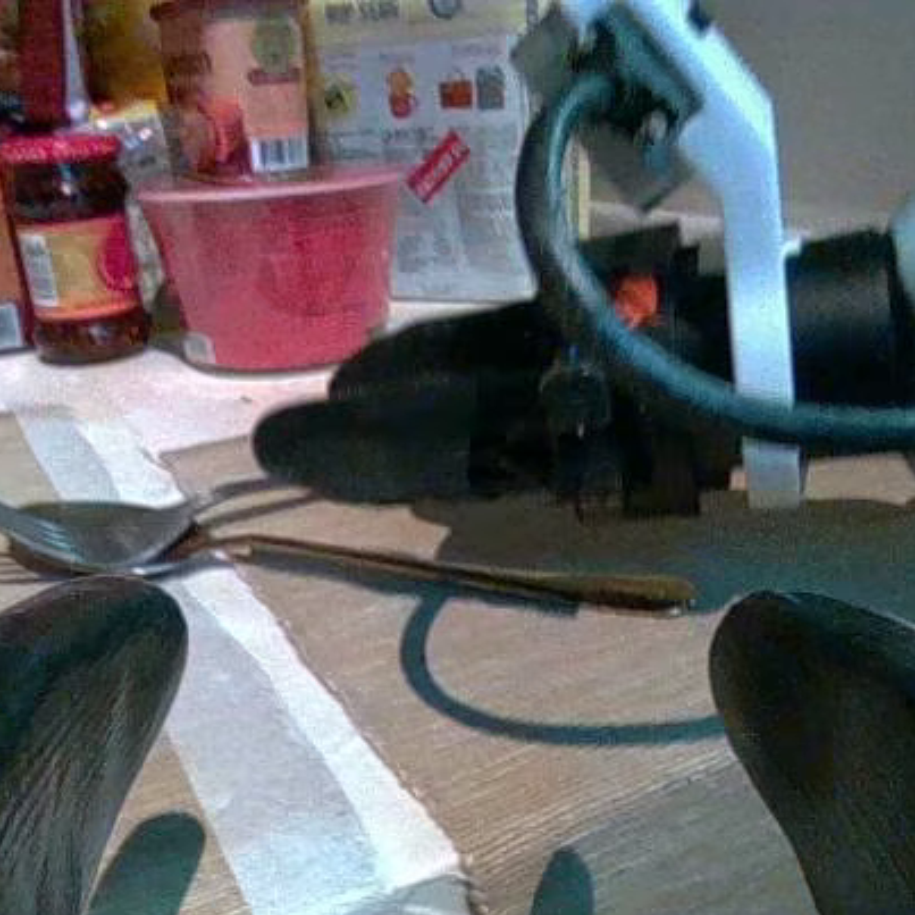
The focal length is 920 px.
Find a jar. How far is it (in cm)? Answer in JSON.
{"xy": [66, 187], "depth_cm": 42.8}
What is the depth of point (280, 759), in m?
0.18
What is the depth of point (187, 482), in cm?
31.4
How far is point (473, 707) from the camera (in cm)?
19.4
